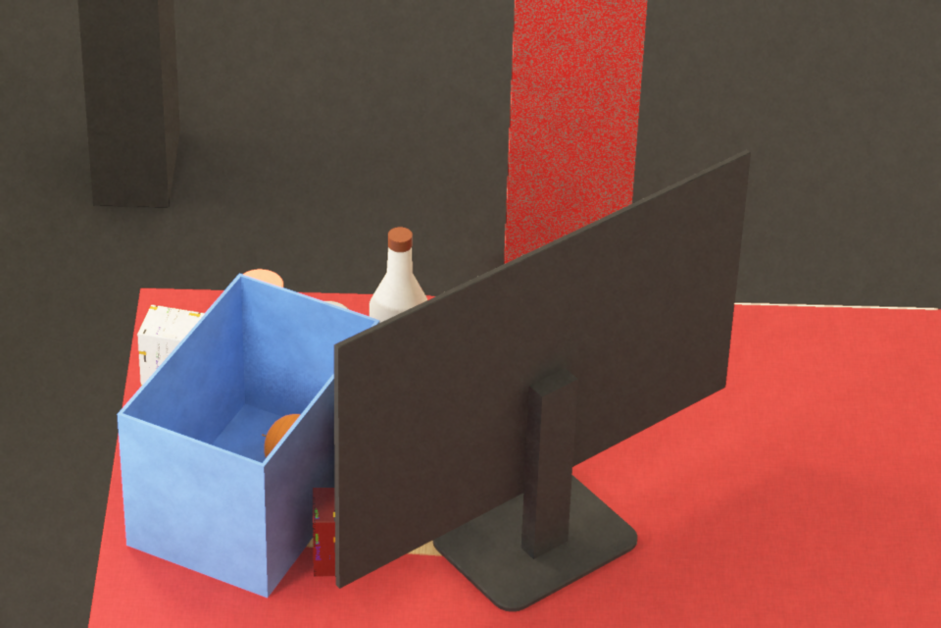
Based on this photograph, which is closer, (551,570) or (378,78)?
(551,570)

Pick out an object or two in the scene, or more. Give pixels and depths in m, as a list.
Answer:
- monitor (534, 392): 3.483 m

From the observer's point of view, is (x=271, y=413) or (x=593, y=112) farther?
(x=593, y=112)

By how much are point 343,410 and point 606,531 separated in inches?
20.86

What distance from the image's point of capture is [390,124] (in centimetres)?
581.8

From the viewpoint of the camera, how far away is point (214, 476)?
3.508 m

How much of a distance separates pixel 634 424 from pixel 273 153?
7.182 ft

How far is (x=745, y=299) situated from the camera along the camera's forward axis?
542.9 cm

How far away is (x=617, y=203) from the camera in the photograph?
534.1 centimetres

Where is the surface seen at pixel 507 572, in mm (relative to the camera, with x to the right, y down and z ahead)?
(45, 319, 3628)

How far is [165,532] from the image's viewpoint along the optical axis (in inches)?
142.24

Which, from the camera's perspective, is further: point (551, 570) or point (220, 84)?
point (220, 84)

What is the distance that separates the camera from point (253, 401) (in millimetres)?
3855

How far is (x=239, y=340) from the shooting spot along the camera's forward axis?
3.783 meters

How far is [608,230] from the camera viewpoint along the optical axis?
11.230 feet

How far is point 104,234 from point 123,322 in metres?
0.262

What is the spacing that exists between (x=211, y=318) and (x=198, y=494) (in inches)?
9.95

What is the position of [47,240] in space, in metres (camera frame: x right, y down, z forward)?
(-0.794, -0.137, 5.511)
